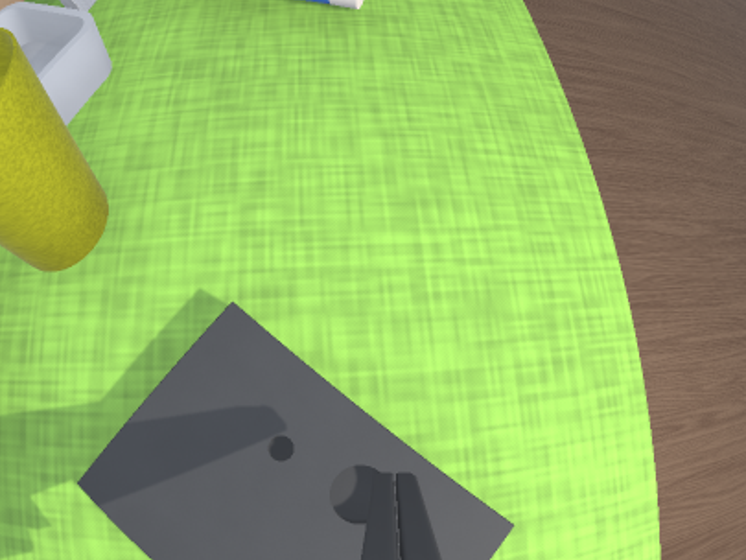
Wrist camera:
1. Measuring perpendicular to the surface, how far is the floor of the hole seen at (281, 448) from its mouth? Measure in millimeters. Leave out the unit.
6
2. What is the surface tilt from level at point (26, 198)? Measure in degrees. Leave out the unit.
88
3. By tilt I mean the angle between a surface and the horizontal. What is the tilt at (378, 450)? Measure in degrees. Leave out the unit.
0
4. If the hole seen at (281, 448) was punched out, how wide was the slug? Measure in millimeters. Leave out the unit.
9
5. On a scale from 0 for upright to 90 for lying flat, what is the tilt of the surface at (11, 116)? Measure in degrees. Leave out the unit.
0
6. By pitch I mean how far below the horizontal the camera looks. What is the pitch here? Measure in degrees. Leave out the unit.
68
